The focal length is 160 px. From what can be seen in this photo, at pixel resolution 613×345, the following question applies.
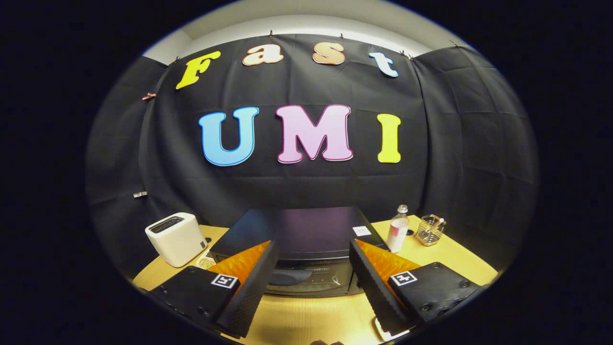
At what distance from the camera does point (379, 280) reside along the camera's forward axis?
0.067m

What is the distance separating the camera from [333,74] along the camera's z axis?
0.655 m

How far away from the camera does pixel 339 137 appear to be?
722 mm

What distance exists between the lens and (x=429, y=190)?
85.1 cm

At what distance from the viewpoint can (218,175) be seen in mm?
663

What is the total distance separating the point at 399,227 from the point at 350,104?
0.680 metres

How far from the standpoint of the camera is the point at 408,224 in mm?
396

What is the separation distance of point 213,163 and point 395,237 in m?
0.825

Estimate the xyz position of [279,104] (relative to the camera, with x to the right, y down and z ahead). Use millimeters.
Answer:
(-146, -402, 652)

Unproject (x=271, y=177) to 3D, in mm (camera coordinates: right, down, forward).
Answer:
(-180, -9, 706)

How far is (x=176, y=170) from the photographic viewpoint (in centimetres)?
61.2

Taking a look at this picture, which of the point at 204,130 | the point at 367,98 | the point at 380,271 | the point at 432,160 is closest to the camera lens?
the point at 380,271

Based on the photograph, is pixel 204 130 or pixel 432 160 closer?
pixel 204 130

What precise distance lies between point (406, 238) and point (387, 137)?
23.51 inches

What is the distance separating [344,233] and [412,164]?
81.2 centimetres

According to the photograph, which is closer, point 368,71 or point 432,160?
point 368,71

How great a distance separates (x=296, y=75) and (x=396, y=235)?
2.951 ft

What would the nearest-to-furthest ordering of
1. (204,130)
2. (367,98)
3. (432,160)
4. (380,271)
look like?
(380,271)
(204,130)
(367,98)
(432,160)

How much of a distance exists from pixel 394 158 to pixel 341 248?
75.0 cm

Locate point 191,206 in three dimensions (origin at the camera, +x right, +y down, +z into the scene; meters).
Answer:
(-0.650, 0.171, 0.659)

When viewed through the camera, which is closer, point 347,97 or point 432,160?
point 347,97

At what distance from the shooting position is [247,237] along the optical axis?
0.858 ft

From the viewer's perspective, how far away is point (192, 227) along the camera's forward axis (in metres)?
0.378
